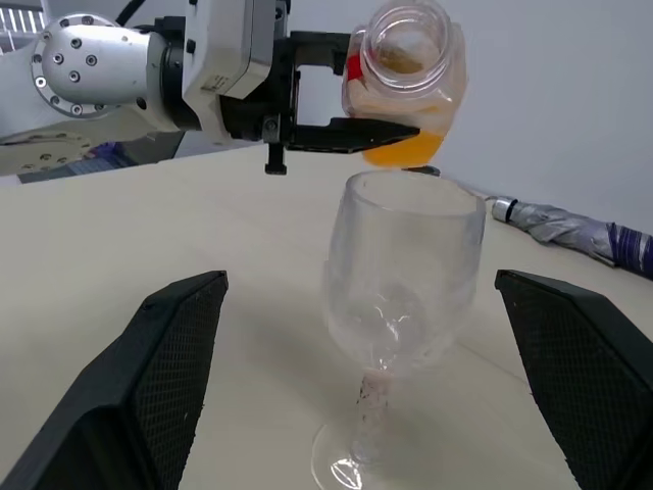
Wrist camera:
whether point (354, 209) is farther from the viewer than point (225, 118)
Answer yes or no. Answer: No
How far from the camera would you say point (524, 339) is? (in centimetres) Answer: It's about 9.1 cm away.
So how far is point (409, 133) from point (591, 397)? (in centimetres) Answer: Around 16.1 cm, point to point.
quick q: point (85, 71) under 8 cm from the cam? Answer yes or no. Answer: No
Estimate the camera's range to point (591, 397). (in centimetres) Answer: I'd estimate 6.9 cm.
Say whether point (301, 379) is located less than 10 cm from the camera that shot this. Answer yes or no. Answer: No
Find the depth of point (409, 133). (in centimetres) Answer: Around 20.6 cm.
